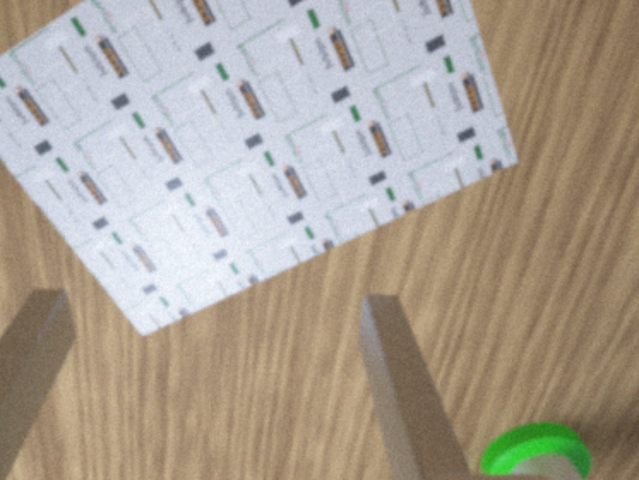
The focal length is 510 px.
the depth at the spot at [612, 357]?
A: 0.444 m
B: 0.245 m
A: 0.444 m

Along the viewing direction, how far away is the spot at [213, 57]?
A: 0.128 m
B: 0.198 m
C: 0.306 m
C: 0.306 m

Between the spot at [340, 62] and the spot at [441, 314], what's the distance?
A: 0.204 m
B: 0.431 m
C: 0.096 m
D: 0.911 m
A: 0.204 m

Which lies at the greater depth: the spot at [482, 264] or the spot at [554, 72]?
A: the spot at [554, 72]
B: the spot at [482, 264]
B: the spot at [482, 264]

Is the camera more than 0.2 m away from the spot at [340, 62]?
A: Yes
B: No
A: Yes

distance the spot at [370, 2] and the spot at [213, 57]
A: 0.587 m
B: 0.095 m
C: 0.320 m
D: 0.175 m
B: 0.095 m

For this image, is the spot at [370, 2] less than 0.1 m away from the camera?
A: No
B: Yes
A: No

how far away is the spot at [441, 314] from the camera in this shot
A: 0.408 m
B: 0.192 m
A: 0.408 m

